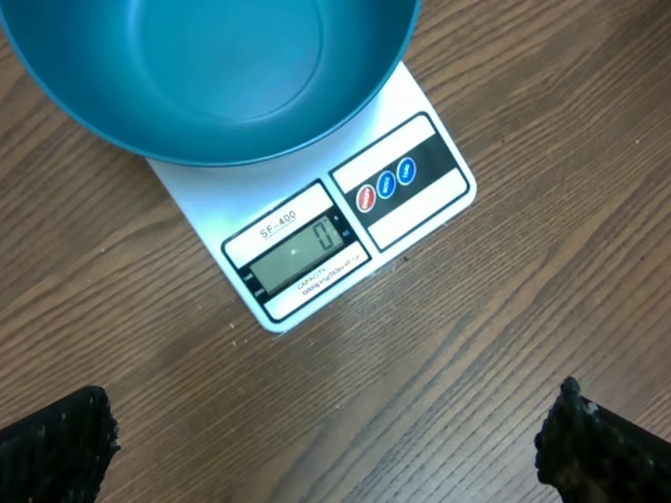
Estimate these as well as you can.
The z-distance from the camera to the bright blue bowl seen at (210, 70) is 235 mm.
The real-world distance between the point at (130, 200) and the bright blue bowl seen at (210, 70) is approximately 90 mm.
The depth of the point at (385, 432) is 275 mm.
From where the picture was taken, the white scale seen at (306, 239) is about 257 mm away.
